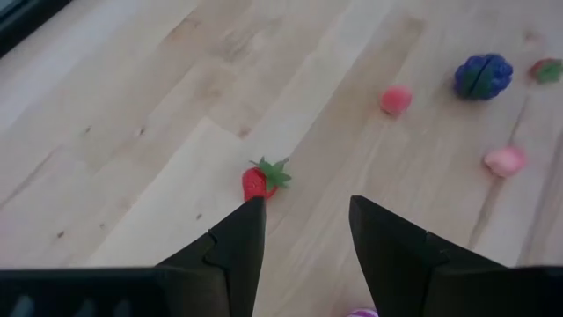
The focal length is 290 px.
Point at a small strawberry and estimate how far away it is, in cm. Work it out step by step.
Pixel: (265, 177)
Edges: (242, 179), (289, 175)
Span in the image = √((289 − 242)² + (179 − 175)²) = 47 px
True span ≈ 4.2 cm
Depth = focal length × true span ÷ span in the image = 290 × 4.2 ÷ 47 = 25.9 cm
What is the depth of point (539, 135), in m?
0.310
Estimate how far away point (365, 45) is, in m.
0.328
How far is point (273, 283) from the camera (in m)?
0.244
